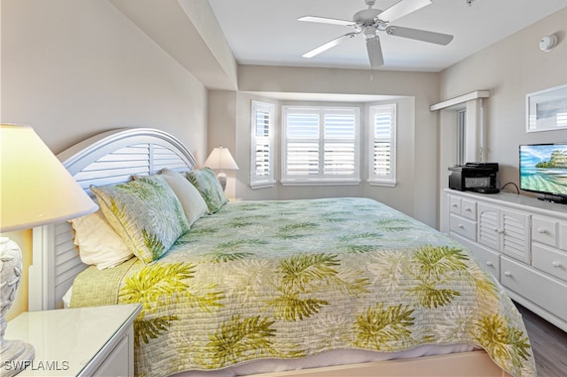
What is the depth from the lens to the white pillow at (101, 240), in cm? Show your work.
Edges: (88, 214), (111, 267)
True size across the line of sight ≈ 27.3 cm
Apparent size = √((111 − 88)² + (267 − 214)²) = 58 px
Focal length ≈ 300 px
Depth = focal length × true size / apparent size = 300 × 27.3 / 58 = 141.2 cm
